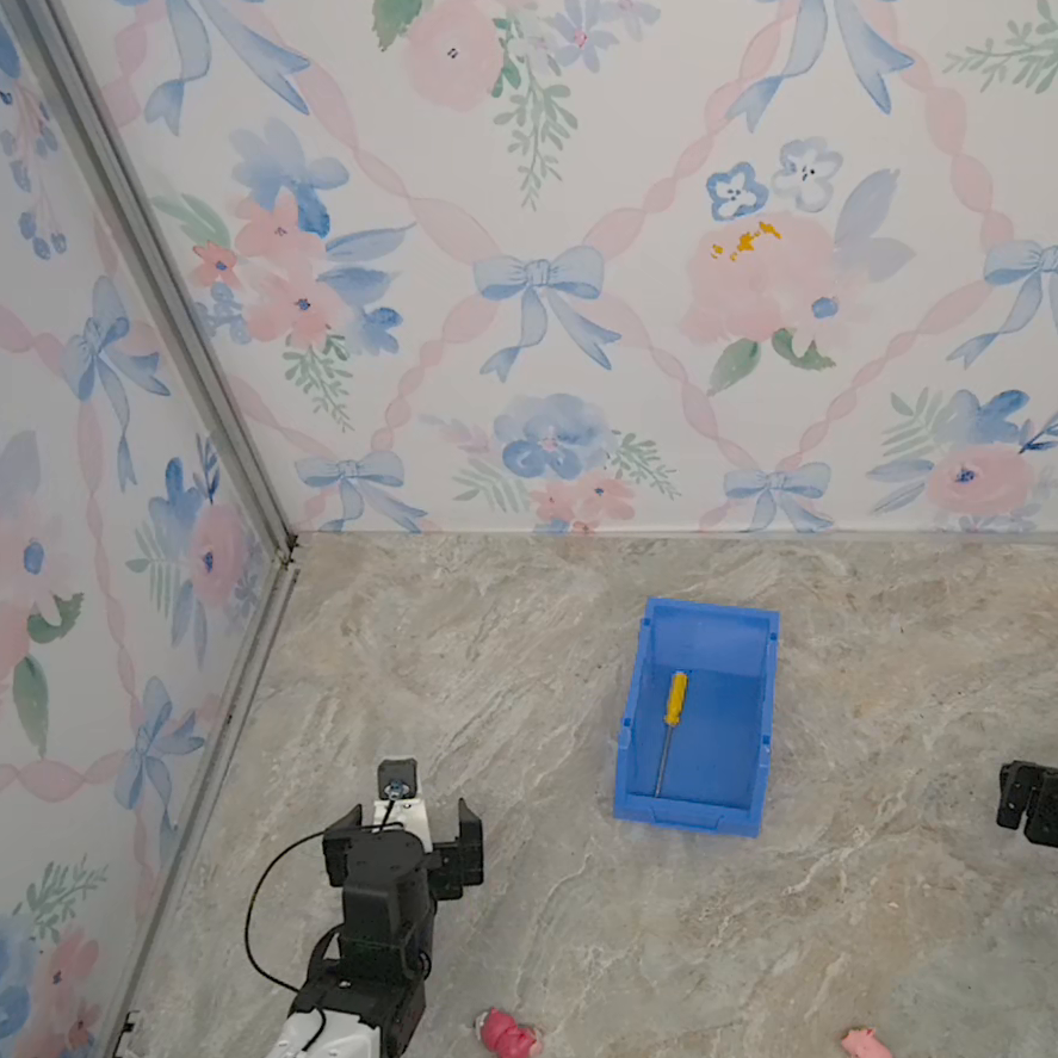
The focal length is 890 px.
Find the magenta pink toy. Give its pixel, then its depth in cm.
(515, 1046), 79.1 cm
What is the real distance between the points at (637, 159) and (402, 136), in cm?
22.9
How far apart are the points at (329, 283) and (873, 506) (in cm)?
73.3
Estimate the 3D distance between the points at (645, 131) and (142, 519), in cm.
65.8
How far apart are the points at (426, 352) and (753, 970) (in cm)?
77.1
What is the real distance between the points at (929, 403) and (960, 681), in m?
0.34
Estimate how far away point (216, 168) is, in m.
0.88
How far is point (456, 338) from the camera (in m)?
1.03
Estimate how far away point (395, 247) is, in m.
0.95
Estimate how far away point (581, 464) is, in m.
1.17
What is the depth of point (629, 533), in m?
1.24
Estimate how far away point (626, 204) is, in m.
0.92
